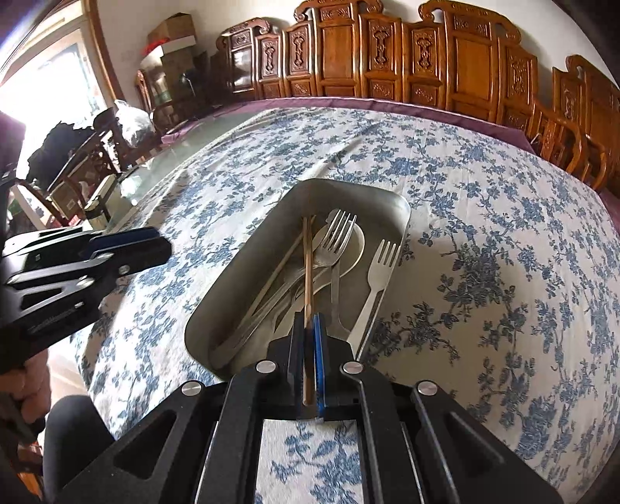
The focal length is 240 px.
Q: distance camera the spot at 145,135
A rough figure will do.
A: 125 cm.
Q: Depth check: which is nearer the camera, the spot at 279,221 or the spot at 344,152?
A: The spot at 279,221.
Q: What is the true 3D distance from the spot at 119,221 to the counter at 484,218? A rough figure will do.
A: 65 cm.
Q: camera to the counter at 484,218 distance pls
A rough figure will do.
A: 25 cm.
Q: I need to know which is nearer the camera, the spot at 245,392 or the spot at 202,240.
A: The spot at 245,392.
